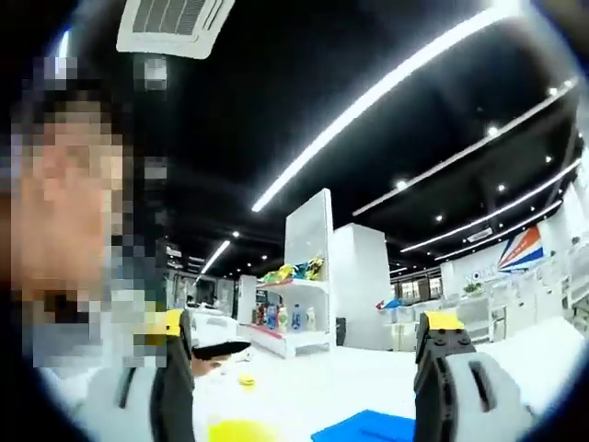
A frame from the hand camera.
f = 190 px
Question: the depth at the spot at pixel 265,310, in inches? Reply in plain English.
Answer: The estimated depth of the spot at pixel 265,310 from the camera is 56.9 in.

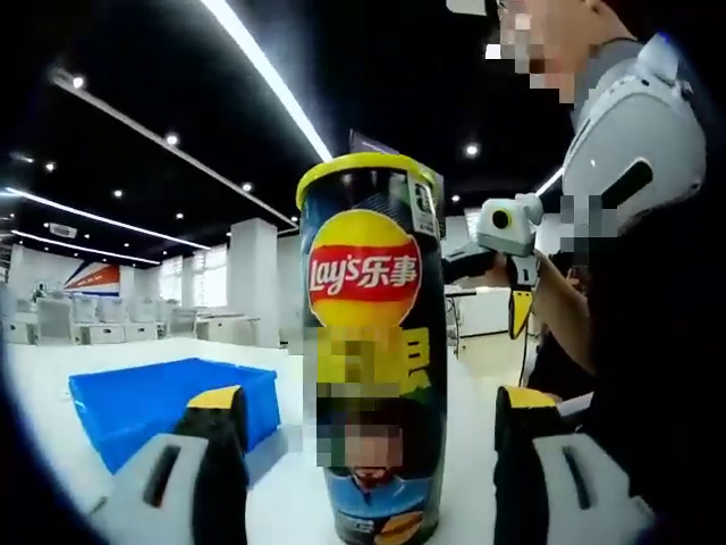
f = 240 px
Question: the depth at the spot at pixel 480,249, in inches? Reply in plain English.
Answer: The estimated depth of the spot at pixel 480,249 from the camera is 11.6 in.

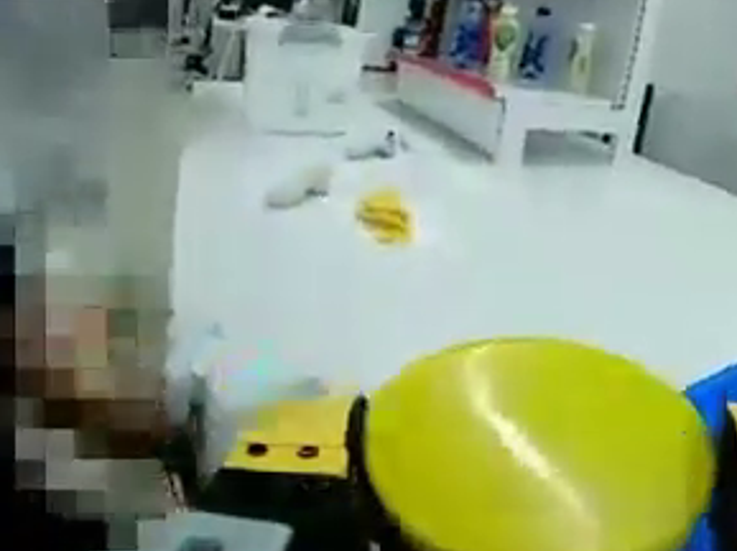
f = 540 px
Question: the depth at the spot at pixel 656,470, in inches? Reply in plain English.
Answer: The estimated depth of the spot at pixel 656,470 from the camera is 3.2 in.

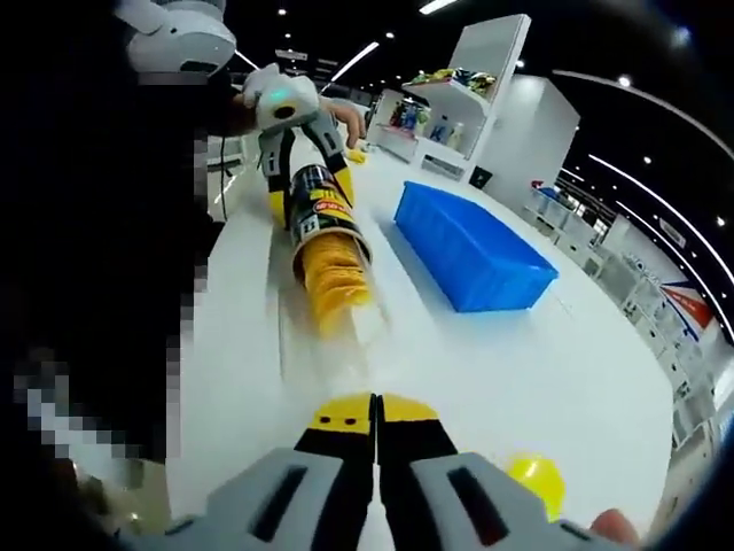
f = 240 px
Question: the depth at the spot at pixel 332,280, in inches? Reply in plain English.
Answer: The estimated depth of the spot at pixel 332,280 from the camera is 6.3 in.

